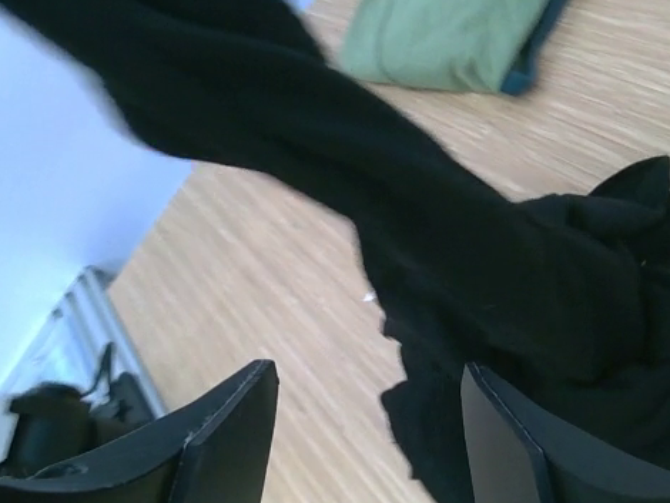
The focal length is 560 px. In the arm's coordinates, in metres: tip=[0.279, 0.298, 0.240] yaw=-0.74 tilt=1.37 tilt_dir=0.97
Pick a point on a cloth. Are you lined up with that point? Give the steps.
Cloth: at (432, 29)
Spot straight below the gripper: (581, 485)
Gap right in the picture ~ -0.052 m
Gap up in the picture ~ 0.358 m
Picture right, in the arm's axes = (cos(yaw), sin(yaw)) = (cos(-0.74), sin(-0.74)) = (0.738, -0.674)
Picture up, in the arm's axes = (-sin(yaw), cos(yaw)) = (0.674, 0.738)
Move = gap right * picture right + gap up * picture up = -0.052 * (0.738, -0.674) + 0.358 * (0.674, 0.738) = (0.203, 0.299) m
New position = tip + move = (0.279, 0.298) + (0.203, 0.299) = (0.482, 0.597) m
Distance to move = sqrt(0.203**2 + 0.299**2) = 0.361 m
Lined up (within 0.02 m)? 0.361 >= 0.02, so no
